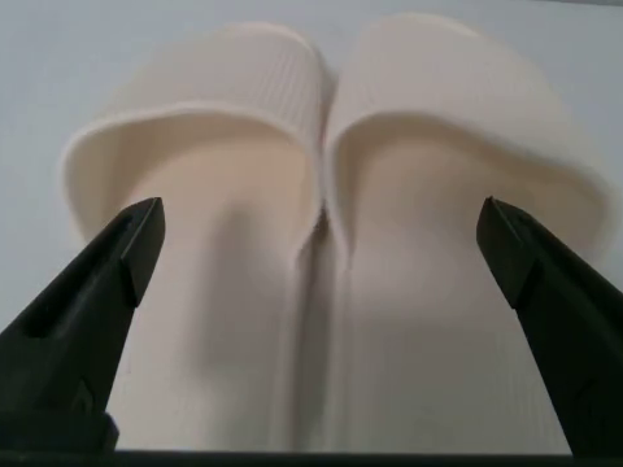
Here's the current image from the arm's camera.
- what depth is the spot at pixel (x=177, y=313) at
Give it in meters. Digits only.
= 0.156
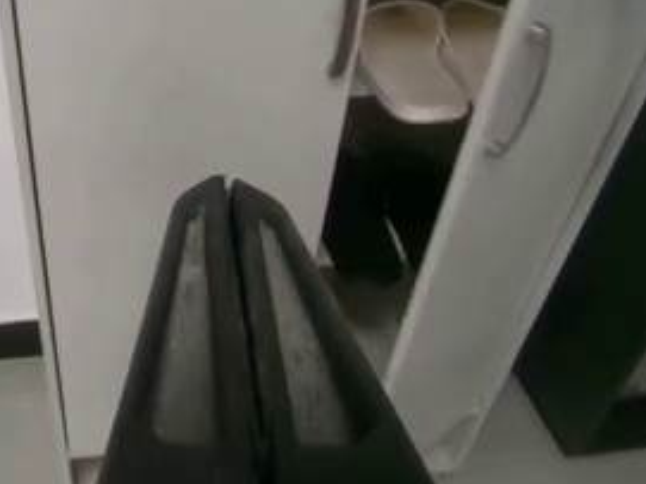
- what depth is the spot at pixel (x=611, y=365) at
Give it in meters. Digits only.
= 1.149
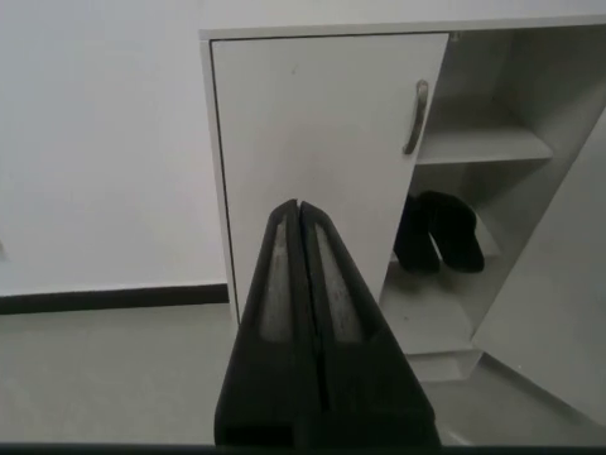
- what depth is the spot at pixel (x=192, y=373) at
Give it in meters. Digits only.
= 1.049
